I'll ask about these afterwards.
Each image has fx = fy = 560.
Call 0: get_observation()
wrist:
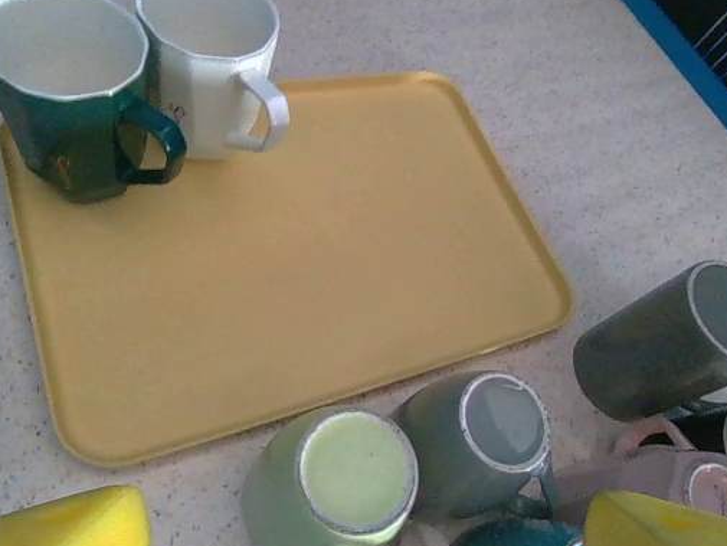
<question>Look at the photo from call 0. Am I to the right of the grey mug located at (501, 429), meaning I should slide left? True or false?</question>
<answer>false</answer>
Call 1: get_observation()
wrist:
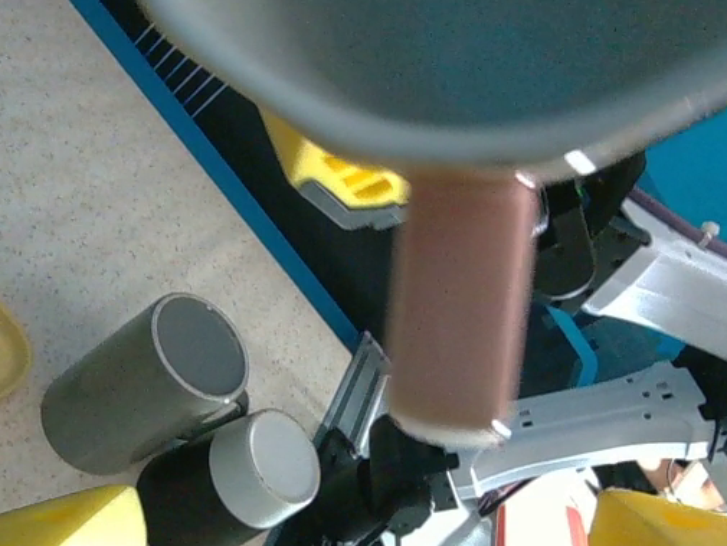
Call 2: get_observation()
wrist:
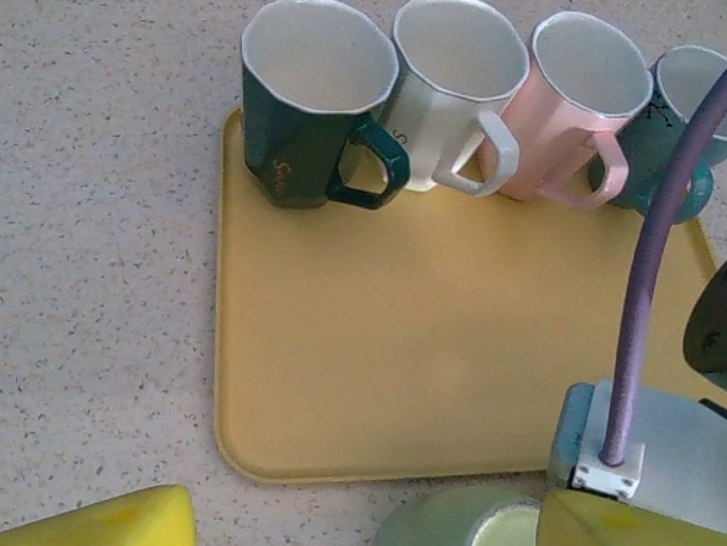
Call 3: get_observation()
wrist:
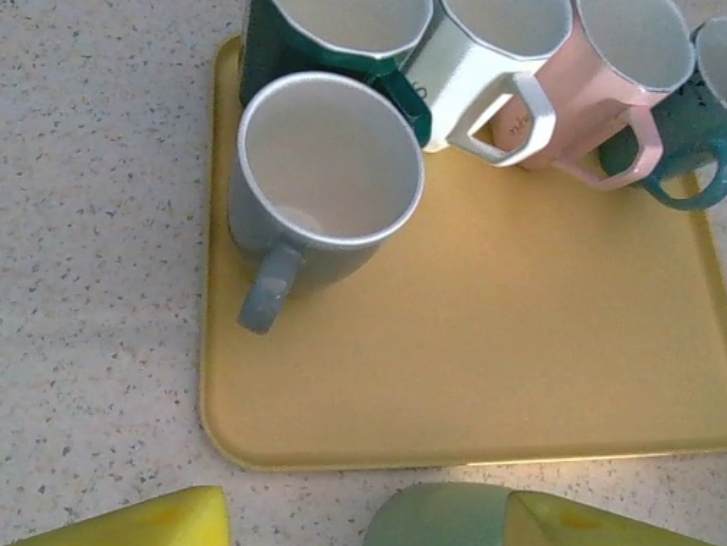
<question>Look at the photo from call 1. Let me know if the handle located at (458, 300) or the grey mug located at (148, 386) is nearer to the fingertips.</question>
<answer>the handle</answer>
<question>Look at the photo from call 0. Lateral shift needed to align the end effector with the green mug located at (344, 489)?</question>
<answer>left 0.009 meters</answer>
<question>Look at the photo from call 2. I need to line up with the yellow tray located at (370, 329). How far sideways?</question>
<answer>right 0.003 meters</answer>
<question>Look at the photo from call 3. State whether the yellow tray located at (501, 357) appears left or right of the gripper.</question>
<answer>right</answer>
